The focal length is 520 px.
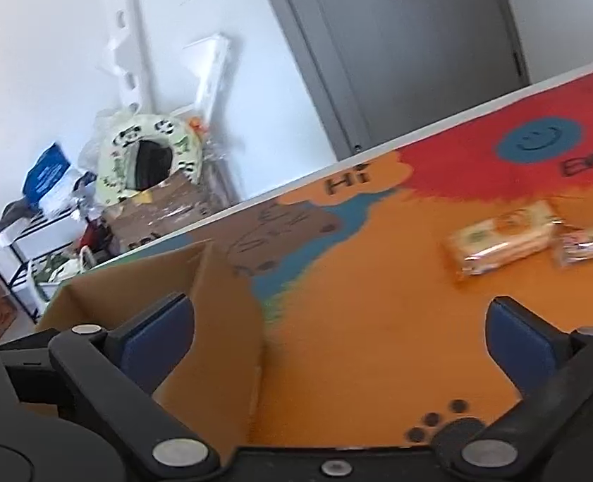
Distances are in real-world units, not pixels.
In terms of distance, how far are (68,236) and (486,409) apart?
83.82 inches

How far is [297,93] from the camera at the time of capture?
1.938 metres

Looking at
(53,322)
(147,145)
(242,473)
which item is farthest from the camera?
(147,145)

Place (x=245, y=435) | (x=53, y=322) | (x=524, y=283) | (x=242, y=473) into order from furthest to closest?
(x=53, y=322) → (x=524, y=283) → (x=245, y=435) → (x=242, y=473)

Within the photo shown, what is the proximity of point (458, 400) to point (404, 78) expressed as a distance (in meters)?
1.794

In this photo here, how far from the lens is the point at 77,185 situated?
1.922m

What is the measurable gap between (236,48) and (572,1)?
117.4 cm

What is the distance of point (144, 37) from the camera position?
1.805m

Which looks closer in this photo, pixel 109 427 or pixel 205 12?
pixel 109 427

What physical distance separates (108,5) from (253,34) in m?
0.564

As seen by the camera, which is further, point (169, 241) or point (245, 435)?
point (169, 241)

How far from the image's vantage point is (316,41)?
1.840m

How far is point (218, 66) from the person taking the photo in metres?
1.780

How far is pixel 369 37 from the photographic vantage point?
1834mm

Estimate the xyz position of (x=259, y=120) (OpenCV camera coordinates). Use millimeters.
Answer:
(-143, -459, 1989)

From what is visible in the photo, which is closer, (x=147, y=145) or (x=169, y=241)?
(x=169, y=241)

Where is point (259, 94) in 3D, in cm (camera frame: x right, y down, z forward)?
(-14.5, -54.8, 193.6)

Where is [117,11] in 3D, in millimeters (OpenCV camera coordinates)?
(-671, -815, 1727)

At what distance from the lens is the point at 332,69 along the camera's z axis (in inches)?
74.61

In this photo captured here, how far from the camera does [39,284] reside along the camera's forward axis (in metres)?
1.854

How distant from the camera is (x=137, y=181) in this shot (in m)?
1.799

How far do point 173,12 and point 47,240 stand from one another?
44.43 inches

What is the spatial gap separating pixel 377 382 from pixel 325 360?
2.03 inches
